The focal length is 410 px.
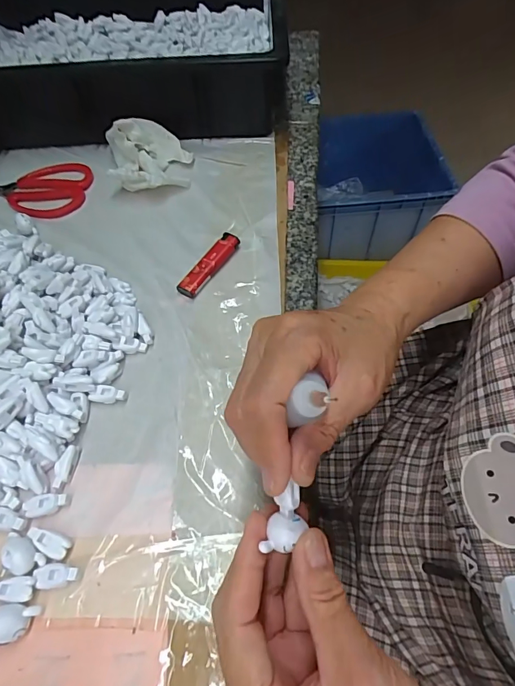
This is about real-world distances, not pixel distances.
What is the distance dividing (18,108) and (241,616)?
0.579 meters

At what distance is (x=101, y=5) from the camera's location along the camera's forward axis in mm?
649

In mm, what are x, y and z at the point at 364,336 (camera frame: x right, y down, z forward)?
(56, -3, 214)

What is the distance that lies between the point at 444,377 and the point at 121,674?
31.3 cm

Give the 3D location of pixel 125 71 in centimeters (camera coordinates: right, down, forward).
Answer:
(-14.0, -28.8, 43.3)

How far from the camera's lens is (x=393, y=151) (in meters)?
1.534

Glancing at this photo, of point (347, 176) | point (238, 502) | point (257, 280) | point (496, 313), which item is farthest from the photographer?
point (347, 176)

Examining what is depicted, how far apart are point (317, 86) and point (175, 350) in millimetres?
472

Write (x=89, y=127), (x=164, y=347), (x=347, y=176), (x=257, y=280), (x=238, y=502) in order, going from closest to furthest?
1. (x=238, y=502)
2. (x=164, y=347)
3. (x=257, y=280)
4. (x=89, y=127)
5. (x=347, y=176)

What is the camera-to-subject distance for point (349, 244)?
4.044 feet

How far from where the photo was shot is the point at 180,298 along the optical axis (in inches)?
14.15

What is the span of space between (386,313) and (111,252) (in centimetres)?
27.8

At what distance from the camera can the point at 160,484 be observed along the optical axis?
0.890 ft

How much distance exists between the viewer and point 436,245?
28.3cm

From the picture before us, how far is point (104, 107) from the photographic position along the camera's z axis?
1.537 ft

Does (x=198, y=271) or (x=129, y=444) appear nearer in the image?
(x=129, y=444)

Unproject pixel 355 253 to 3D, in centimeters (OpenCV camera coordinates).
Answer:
(30.2, -27.6, 125.9)

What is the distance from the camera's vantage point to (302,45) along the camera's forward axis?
66.3 cm

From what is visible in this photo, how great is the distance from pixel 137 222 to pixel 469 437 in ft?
1.195

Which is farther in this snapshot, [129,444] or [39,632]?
[129,444]

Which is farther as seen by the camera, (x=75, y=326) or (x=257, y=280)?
(x=257, y=280)

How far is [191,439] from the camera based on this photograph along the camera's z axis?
288mm

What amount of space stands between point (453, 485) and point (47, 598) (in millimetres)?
240
